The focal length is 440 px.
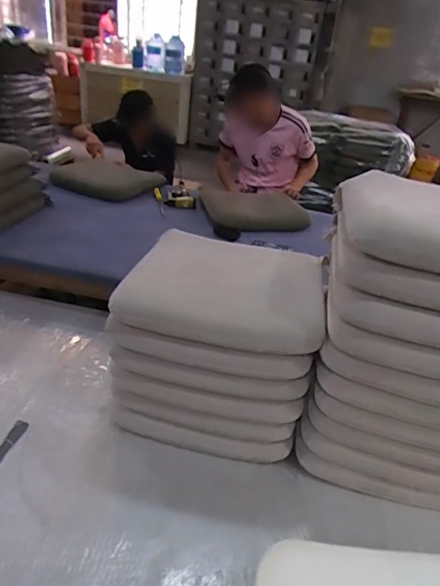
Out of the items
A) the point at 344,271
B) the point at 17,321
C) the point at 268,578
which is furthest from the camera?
the point at 17,321

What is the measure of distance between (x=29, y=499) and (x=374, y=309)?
767 millimetres

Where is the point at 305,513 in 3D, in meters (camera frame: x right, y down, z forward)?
(0.179, 0.463, 0.933)

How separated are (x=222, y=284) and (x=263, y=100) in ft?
5.23

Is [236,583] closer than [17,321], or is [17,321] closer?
[236,583]

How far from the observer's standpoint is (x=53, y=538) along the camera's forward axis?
0.83 metres

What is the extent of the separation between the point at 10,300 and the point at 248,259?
0.91m

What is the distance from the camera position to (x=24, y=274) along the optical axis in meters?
1.55

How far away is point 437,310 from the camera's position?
0.70 m

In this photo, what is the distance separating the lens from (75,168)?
7.132 ft

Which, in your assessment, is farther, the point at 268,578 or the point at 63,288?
the point at 63,288

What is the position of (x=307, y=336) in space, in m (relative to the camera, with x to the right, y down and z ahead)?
(0.166, 0.083, 0.842)

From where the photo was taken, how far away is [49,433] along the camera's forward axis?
3.403ft

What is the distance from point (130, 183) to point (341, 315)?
1.60 metres

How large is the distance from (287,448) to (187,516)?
0.899ft

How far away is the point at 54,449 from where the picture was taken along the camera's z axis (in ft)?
3.26

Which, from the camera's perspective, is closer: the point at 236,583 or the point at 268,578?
the point at 268,578

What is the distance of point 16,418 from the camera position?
42.78 inches

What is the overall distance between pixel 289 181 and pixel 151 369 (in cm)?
168.6

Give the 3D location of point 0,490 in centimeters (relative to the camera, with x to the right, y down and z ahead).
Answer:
(-44.7, 40.2, 91.0)

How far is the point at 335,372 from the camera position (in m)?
0.86

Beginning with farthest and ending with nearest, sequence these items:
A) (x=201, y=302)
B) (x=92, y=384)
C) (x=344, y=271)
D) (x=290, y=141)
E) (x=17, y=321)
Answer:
(x=290, y=141), (x=17, y=321), (x=92, y=384), (x=201, y=302), (x=344, y=271)

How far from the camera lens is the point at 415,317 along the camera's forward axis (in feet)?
2.37
